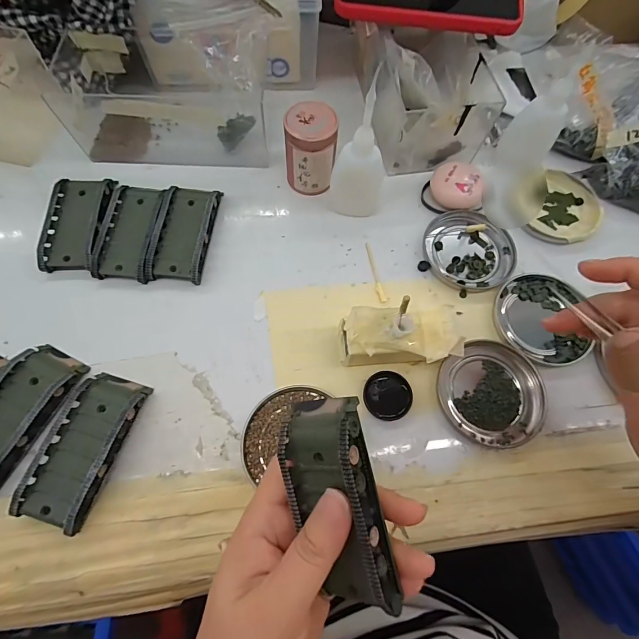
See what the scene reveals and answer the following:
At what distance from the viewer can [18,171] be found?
354mm

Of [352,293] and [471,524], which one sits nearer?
[471,524]

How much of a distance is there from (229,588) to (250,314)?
186mm

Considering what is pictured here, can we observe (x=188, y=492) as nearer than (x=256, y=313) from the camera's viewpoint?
Yes

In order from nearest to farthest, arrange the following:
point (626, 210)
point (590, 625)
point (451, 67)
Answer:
point (626, 210) < point (451, 67) < point (590, 625)

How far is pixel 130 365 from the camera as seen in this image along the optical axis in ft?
0.943

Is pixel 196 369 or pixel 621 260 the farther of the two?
pixel 196 369

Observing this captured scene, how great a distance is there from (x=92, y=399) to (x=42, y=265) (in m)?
0.128

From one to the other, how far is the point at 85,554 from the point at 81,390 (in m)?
0.104

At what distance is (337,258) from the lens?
32.8 centimetres

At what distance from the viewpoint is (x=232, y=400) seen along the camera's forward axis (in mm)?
278

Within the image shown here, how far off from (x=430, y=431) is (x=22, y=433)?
0.929 ft

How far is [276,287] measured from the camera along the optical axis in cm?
31.5

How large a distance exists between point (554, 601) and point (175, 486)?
2.899 ft

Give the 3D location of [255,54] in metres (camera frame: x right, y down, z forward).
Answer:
(-0.056, -0.232, 0.326)

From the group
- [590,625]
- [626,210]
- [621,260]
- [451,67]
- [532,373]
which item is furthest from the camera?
[590,625]

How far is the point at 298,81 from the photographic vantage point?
1.308 feet

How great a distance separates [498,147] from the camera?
36.9 centimetres

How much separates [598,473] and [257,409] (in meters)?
0.246

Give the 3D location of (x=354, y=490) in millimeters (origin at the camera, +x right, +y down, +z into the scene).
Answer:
(15, 75, 163)

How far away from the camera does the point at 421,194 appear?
1.157 feet

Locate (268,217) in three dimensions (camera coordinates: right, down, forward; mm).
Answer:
(-47, -93, 341)

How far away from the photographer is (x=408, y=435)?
0.890ft
